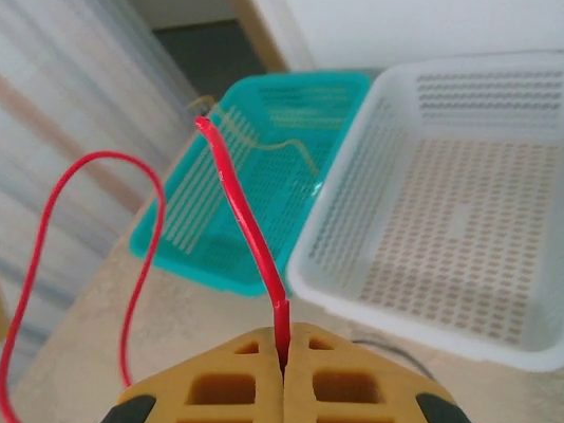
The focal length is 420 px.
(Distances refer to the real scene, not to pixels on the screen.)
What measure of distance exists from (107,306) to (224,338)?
253mm

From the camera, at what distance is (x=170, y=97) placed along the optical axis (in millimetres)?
888

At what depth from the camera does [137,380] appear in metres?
0.586

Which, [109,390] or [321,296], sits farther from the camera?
[109,390]

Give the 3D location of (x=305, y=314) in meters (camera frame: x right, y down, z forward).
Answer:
(0.030, 0.129, 0.530)

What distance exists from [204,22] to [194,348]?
9.881 feet

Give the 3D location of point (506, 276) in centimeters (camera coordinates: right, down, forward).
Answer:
(23.9, 6.9, 44.4)

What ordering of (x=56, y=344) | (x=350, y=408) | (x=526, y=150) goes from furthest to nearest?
(x=56, y=344) > (x=526, y=150) > (x=350, y=408)

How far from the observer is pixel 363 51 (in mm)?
675

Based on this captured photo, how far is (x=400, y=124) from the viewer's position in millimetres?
580

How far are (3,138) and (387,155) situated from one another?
1.976ft

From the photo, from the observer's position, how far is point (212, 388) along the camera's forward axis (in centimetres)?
7.4

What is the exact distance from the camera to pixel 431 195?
0.538m

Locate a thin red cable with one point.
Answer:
(248, 223)

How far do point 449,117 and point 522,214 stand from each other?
0.166m

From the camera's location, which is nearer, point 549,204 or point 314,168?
point 549,204

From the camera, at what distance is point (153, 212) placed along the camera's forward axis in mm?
616

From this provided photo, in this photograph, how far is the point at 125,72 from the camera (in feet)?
2.620
